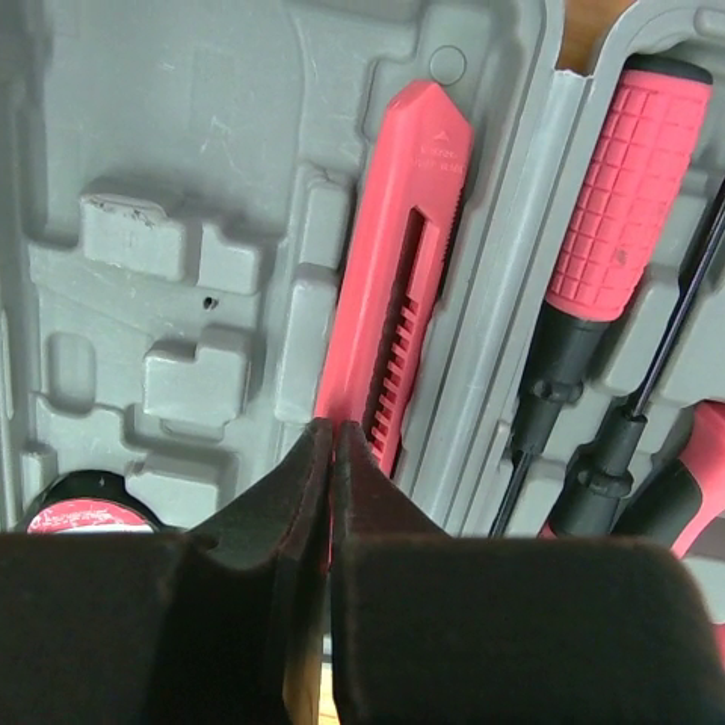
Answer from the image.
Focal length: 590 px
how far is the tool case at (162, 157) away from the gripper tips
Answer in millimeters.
81 mm
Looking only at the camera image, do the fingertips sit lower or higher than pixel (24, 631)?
higher
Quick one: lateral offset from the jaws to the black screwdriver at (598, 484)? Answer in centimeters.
7.1 cm right
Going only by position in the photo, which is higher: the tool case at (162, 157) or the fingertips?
the tool case at (162, 157)
